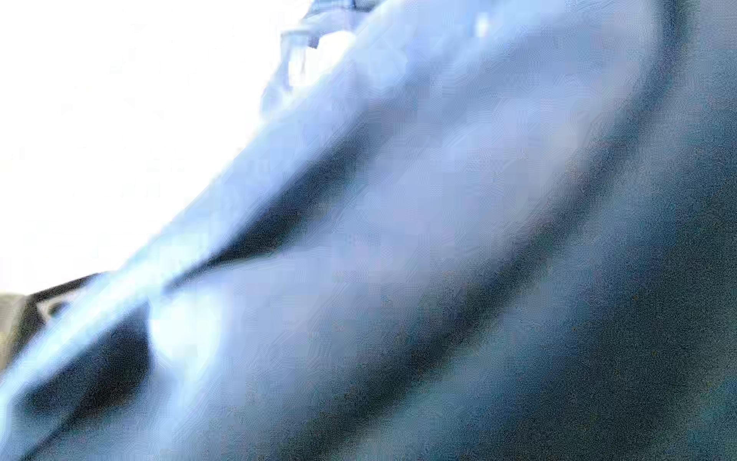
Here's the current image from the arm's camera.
| pixel (290,431) depth value | 6.3 cm |
| depth at pixel (422,425) | 6.4 cm |
| distance camera to pixel (270,376) | 6.1 cm |
| measured depth of pixel (454,424) | 6.3 cm |
